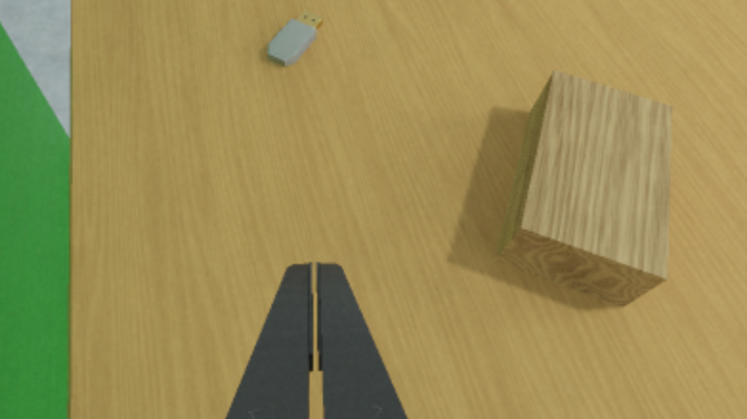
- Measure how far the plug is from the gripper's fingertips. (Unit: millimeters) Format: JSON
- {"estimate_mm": 207}
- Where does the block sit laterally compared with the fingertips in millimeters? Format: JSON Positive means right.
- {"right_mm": 112}
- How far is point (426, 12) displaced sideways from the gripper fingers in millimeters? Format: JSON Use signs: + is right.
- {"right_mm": 69}
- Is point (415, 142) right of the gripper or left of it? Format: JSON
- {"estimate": "right"}
